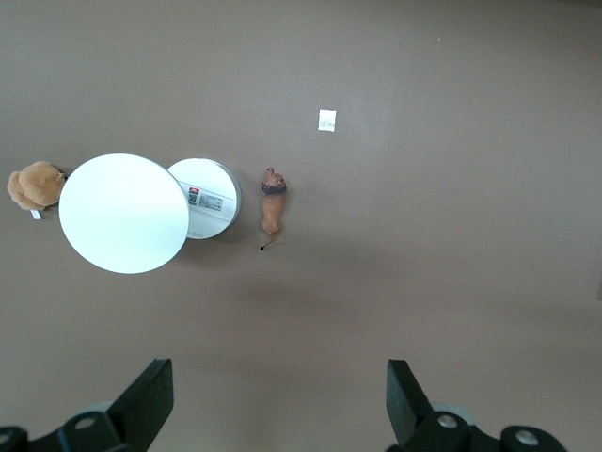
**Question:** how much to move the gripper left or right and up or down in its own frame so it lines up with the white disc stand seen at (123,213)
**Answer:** To line the gripper up with the white disc stand seen at (123,213) in its own frame, it should move 6.3 inches to the left and 2.5 inches up.

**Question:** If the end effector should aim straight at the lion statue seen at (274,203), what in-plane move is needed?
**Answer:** About 1.2 inches to the left and 2.7 inches up.

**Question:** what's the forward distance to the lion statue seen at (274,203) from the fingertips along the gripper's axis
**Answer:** About 13.7 inches, forward only.

